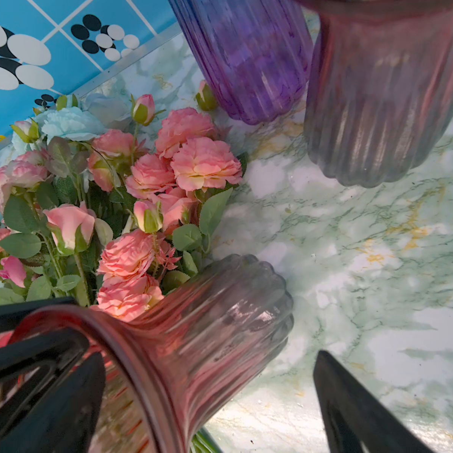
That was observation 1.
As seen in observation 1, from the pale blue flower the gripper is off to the right.
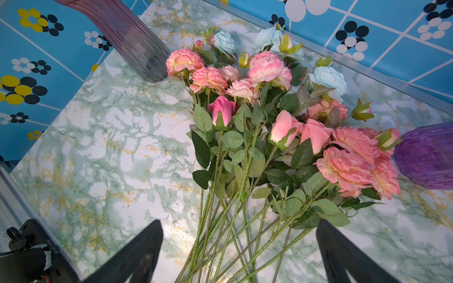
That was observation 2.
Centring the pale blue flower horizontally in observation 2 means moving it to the left.
